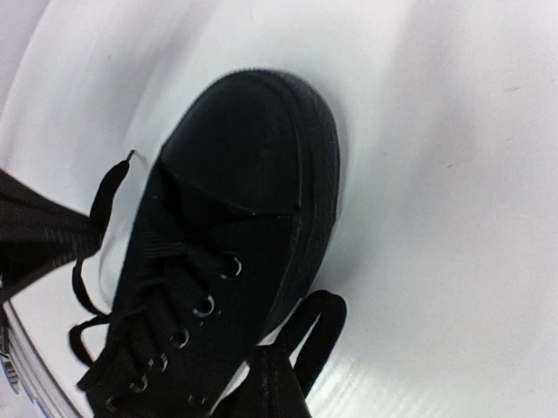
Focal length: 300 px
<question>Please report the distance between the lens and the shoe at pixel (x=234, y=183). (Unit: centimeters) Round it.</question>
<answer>About 10 centimeters from the camera.</answer>
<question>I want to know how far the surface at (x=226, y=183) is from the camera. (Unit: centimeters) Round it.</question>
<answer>Maybe 10 centimeters.</answer>
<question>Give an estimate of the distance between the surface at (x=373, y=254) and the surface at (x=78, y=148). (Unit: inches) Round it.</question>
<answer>Best guess: 9 inches.</answer>
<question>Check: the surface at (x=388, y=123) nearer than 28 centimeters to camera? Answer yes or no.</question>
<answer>Yes</answer>
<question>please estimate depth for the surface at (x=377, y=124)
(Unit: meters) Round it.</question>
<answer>It's roughly 0.12 meters from the lens.</answer>
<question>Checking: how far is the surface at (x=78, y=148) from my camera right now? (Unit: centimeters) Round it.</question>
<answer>Depth: 21 centimeters.</answer>
